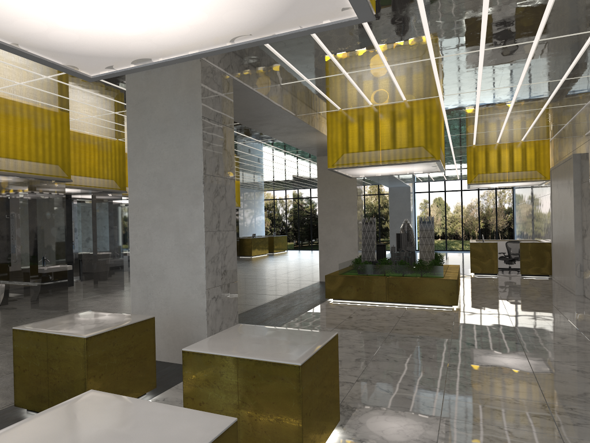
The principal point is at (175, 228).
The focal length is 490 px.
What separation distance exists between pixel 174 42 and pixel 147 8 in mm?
756

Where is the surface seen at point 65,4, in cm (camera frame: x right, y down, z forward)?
(-83, -170, 372)

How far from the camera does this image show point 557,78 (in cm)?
1203

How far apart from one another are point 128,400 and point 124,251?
24210 mm

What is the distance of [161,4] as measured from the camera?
148 inches

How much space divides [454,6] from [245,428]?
736cm

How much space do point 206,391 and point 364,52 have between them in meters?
7.96

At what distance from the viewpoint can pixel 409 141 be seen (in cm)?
1399

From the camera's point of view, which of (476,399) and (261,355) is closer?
(261,355)

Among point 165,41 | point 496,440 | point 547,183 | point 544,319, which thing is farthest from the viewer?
point 547,183

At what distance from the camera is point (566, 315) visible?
1254 cm

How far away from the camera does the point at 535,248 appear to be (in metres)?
21.2

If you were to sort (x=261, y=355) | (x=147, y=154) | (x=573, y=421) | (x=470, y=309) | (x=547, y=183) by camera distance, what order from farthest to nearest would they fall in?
(x=547, y=183)
(x=470, y=309)
(x=147, y=154)
(x=573, y=421)
(x=261, y=355)

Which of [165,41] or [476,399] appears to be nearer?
[165,41]

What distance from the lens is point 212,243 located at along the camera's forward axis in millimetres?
8784

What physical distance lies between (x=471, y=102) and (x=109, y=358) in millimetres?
13505

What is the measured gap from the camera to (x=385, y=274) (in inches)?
592

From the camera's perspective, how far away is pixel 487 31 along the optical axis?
8.95 meters

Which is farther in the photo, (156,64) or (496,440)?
(496,440)

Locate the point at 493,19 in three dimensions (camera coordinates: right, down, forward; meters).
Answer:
(5.47, -3.59, 8.44)

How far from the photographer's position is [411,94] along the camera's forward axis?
13.3 metres

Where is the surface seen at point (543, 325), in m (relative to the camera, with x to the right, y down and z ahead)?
(8.55, 2.24, 11.43)

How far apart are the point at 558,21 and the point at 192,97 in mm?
6491
